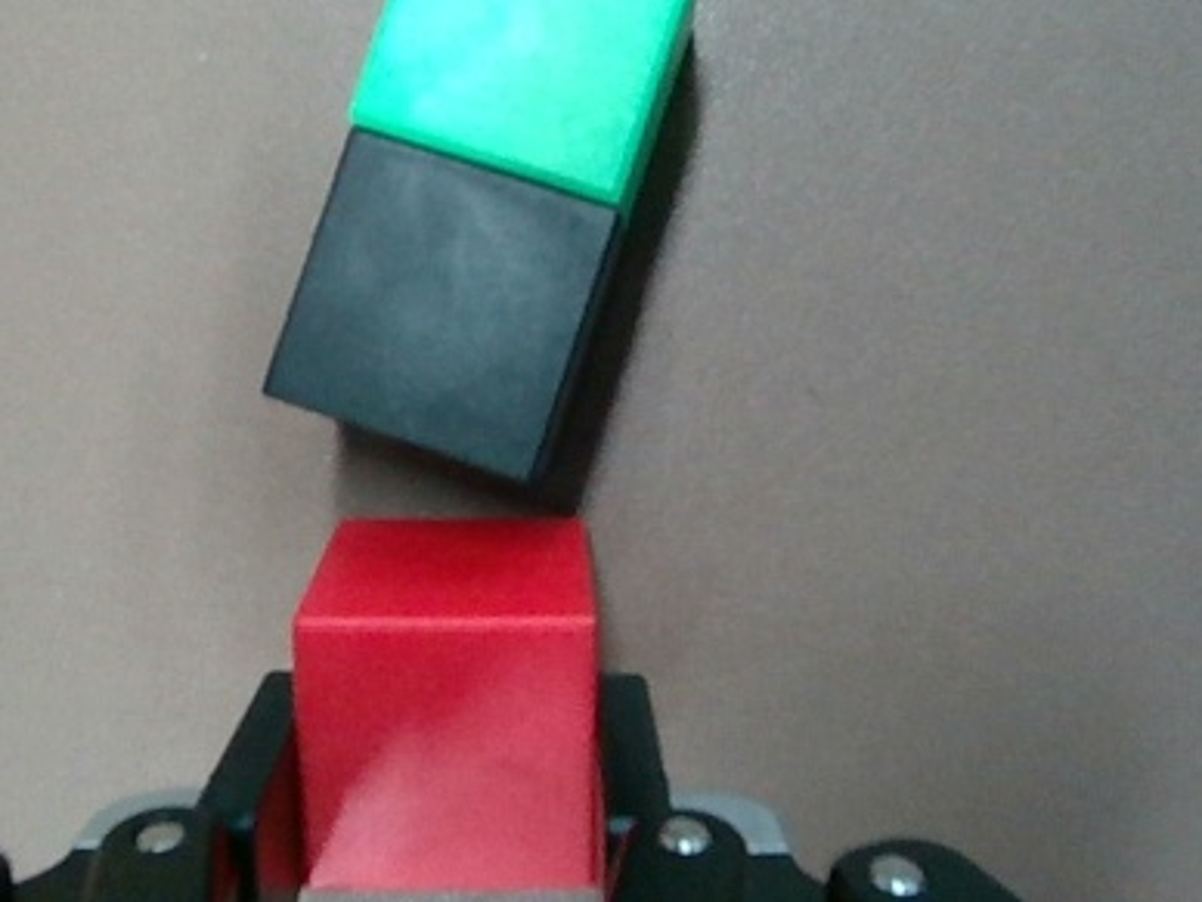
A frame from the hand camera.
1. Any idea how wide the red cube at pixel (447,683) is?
Probably around 34 mm.
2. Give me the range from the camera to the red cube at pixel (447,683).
Maybe 135 mm.
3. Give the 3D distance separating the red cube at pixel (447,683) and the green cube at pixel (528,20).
Estimated: 82 mm.
